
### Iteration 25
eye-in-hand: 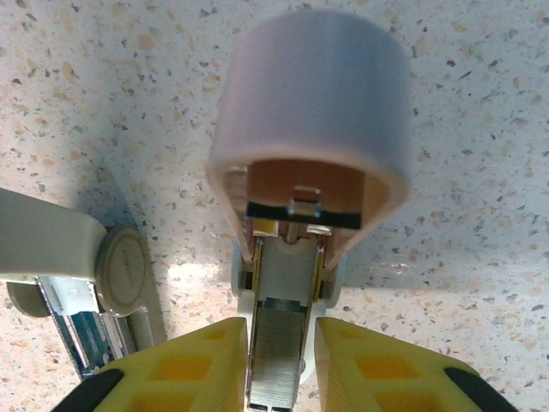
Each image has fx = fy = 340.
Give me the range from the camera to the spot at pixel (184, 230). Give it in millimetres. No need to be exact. 106 mm.
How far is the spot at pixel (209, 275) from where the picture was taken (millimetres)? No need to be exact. 111 mm.

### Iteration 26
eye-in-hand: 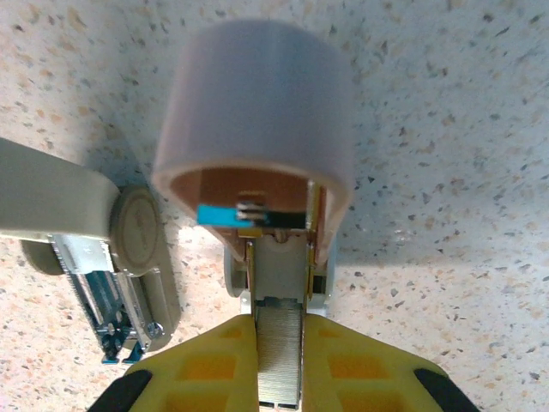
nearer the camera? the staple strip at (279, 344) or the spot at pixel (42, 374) The staple strip at (279, 344).
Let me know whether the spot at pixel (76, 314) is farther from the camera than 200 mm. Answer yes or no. No.
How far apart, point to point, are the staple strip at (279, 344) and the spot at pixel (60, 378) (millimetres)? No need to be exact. 114 mm.
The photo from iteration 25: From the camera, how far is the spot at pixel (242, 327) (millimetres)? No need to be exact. 83 mm.

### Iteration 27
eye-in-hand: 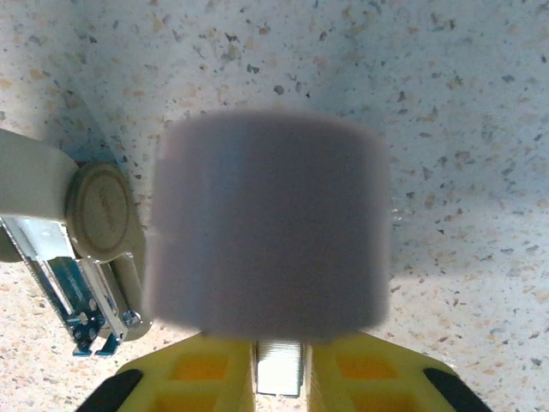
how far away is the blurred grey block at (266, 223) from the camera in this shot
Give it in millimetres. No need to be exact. 64 mm.
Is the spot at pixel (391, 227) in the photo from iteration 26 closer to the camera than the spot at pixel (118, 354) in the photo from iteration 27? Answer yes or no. Yes.

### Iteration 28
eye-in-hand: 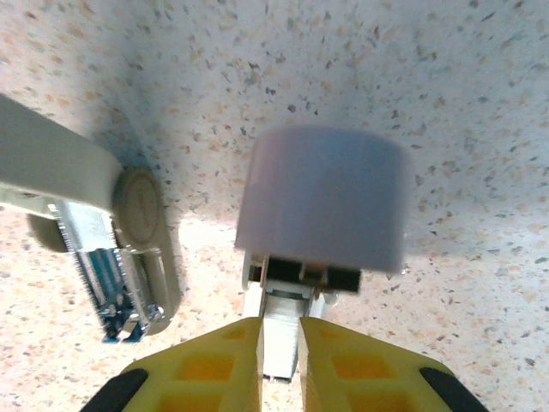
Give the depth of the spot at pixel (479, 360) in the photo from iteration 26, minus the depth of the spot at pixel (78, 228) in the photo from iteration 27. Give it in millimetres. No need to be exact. 47 mm.
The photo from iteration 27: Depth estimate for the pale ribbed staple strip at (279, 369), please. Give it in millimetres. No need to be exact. 92 mm.
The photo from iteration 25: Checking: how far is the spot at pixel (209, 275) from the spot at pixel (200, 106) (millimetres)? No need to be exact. 53 mm.
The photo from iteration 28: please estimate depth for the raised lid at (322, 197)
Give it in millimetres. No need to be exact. 77 mm.
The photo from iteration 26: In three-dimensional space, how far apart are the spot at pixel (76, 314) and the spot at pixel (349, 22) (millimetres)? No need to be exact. 137 mm.
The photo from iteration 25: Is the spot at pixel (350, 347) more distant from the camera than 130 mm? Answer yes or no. No.
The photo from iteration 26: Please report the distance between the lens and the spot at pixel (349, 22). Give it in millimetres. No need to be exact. 82 mm.
